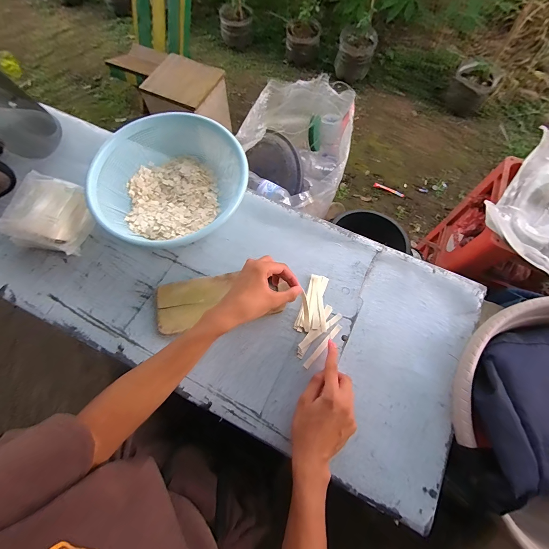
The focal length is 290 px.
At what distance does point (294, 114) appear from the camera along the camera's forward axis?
2.796 ft

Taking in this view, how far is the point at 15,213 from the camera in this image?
0.504 meters

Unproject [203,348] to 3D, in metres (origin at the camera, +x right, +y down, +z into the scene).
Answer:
(-0.101, 0.105, 0.408)

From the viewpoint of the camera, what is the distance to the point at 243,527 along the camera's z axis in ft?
1.563

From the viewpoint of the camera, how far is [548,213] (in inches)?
23.01

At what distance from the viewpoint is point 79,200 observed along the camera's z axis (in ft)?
1.743

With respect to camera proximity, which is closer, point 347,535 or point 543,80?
point 347,535

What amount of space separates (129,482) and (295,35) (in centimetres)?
265.5

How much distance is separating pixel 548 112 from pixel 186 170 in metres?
2.385

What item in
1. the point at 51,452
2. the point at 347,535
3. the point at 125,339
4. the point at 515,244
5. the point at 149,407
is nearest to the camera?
the point at 51,452

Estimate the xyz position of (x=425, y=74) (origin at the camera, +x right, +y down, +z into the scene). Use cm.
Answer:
(108.9, -144.1, 206.6)

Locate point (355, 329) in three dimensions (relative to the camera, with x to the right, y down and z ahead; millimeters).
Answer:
(142, 96, 505)

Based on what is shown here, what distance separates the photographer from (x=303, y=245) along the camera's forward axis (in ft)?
1.843

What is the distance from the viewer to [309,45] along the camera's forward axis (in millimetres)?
2087

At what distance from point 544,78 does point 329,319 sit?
99.06 inches

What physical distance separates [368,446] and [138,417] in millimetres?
339

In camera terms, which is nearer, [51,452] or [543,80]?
[51,452]

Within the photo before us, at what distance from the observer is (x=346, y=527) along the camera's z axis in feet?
3.933

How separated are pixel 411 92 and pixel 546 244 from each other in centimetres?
197.7

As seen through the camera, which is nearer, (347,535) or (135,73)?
(347,535)

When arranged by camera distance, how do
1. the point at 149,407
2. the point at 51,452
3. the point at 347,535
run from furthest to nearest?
the point at 347,535 > the point at 149,407 > the point at 51,452

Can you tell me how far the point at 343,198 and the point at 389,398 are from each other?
54.46 inches

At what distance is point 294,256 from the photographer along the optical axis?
55.9 cm
